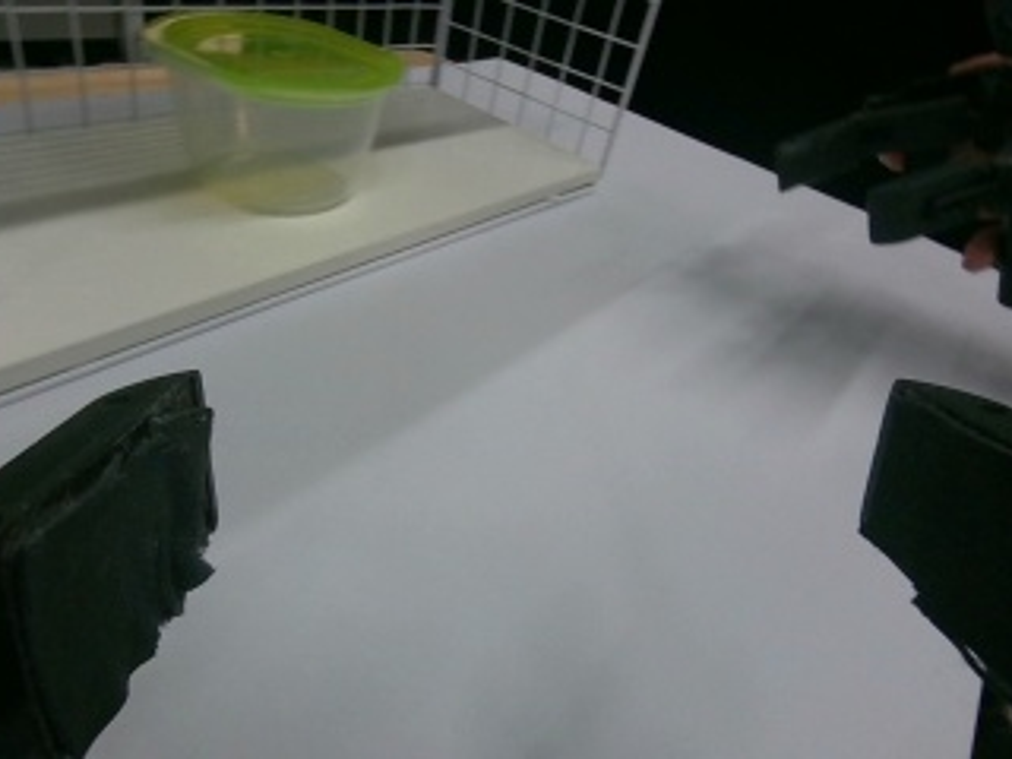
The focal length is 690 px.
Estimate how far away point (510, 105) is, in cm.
55.1
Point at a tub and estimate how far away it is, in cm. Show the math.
Location: (273, 105)
Edge pixels: (172, 80), (367, 145)
Size in the image = sqrt((367 - 172)^2 + (145 - 80)^2) = 206 px
Physical size: about 8.1 cm
Distance = focal length * physical size / size in the image = 690 * 8.1 / 206 = 27.1 cm
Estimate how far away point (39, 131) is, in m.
0.319
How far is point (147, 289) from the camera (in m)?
0.242
